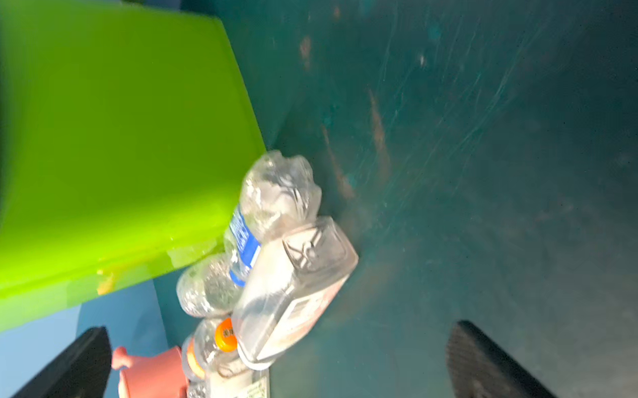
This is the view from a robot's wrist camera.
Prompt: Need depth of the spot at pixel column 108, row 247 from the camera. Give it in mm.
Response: around 240 millimetres

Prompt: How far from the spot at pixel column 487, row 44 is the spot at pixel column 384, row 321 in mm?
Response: around 172 millimetres

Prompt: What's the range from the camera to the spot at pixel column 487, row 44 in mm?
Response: around 166 millimetres

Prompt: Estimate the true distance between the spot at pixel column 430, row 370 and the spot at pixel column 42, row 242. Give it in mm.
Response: around 257 millimetres

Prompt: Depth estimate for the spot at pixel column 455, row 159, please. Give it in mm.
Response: around 191 millimetres

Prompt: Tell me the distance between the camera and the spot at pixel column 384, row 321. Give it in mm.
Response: around 254 millimetres

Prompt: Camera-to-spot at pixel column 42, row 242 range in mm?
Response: around 208 millimetres

